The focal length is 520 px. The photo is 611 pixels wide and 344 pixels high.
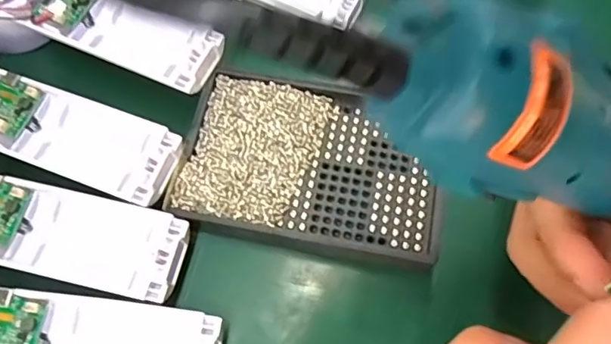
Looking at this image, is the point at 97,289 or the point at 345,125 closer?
the point at 97,289

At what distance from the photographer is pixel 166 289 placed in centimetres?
24.9

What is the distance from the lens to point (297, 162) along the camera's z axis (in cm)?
28.0

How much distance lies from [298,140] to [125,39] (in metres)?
0.113

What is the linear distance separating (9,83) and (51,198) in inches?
2.76

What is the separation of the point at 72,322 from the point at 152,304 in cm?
4.2

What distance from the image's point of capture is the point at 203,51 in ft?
0.937

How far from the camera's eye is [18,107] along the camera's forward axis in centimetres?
27.5

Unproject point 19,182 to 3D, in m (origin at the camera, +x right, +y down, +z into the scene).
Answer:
(-0.144, 0.006, 0.263)

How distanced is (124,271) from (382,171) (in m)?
0.140

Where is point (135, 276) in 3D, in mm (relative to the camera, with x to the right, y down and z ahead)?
(-80, 49, 249)

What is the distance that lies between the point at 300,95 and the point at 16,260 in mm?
165

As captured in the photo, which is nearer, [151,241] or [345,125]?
[151,241]

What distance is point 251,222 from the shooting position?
267 millimetres

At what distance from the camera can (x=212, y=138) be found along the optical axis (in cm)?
28.0

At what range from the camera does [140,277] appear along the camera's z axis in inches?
9.78

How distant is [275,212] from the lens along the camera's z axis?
10.64 inches

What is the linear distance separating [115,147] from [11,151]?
51 mm

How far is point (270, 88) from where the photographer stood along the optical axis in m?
0.290

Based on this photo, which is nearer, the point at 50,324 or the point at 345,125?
the point at 50,324

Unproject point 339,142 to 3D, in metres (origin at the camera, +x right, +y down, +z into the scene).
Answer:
(0.018, -0.016, 0.287)
